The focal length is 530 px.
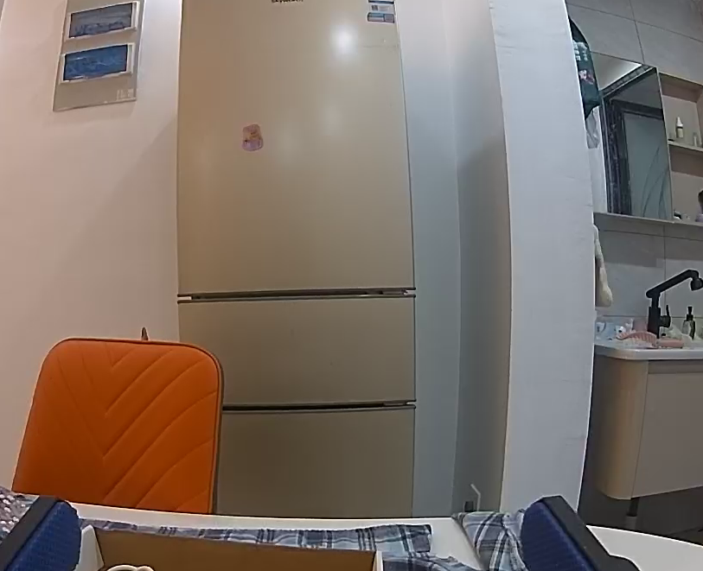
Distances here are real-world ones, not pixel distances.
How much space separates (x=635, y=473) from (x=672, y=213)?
0.976 meters

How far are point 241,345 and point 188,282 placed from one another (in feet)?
0.591

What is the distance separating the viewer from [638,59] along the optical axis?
5.709 ft

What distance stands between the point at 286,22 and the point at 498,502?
1.289 metres

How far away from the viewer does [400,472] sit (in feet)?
3.722

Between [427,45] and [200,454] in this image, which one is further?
[427,45]

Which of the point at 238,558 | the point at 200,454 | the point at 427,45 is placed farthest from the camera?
the point at 427,45

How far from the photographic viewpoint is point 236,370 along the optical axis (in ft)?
3.677

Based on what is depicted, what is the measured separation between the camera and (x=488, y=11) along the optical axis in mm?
1276

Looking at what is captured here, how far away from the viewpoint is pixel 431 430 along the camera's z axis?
1667 millimetres

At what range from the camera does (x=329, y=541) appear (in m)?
0.458

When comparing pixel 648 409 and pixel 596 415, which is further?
pixel 596 415

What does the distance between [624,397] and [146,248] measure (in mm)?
1489

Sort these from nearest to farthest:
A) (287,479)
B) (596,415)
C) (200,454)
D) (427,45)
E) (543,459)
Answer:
(200,454) → (287,479) → (543,459) → (596,415) → (427,45)

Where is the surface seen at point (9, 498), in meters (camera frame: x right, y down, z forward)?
(-0.359, 0.218, 0.441)

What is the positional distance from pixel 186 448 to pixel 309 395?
0.587 m

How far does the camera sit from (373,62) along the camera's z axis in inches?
45.62

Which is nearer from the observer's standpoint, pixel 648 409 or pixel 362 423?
pixel 362 423

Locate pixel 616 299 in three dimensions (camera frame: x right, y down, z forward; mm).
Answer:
(927, 27, 1690)

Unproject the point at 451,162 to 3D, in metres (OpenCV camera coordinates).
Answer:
(0.331, -0.405, 1.694)

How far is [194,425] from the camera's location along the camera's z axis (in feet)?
1.829

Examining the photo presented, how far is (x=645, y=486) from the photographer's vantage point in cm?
126.0

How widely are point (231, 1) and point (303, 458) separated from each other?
1.091m
